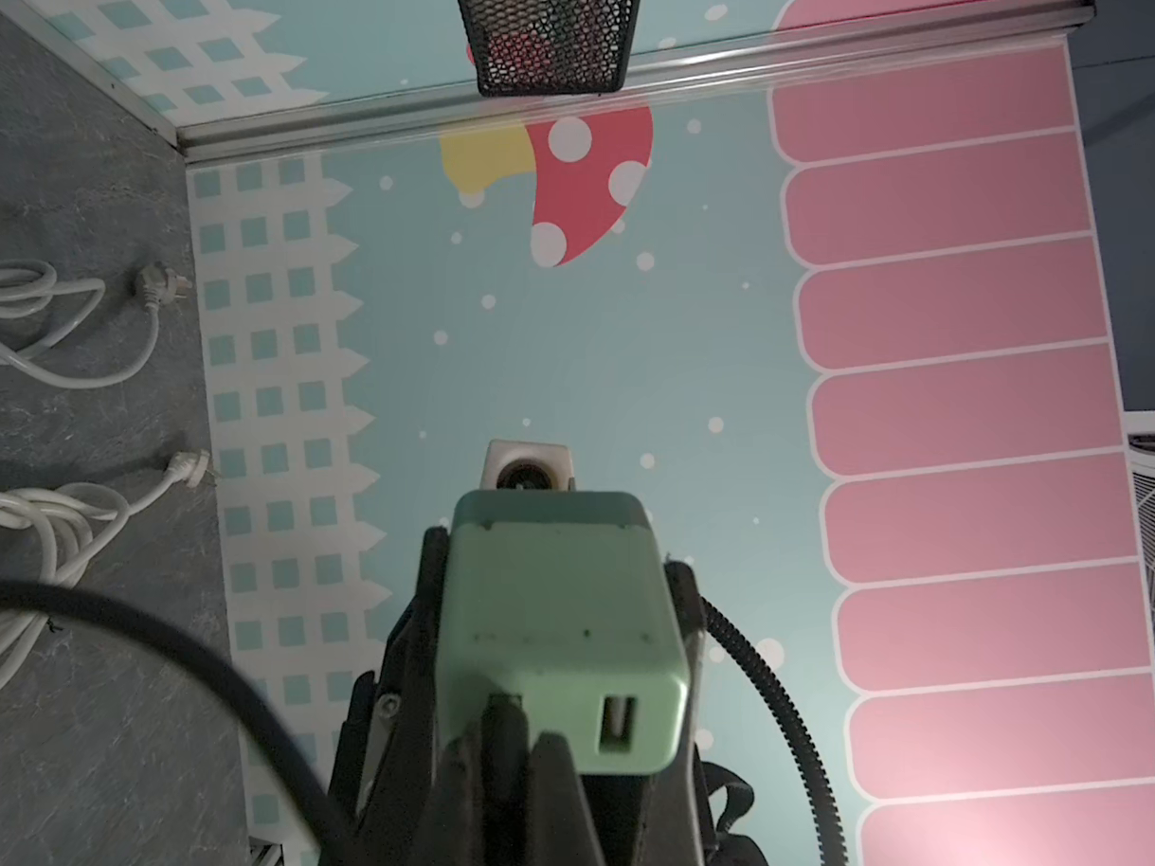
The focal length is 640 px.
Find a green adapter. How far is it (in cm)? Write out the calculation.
Location: (554, 622)
Endpoints: (440, 628), (679, 635)
Size in the image = √((679 - 440)² + (635 - 628)²) = 239 px
Real size ≈ 3.9 cm
Distance from the camera = focal length × real size / size in the image = 640 × 3.9 / 239 = 10.4 cm
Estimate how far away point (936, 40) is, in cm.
64.8
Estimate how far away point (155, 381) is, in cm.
56.9
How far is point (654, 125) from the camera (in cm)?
69.2
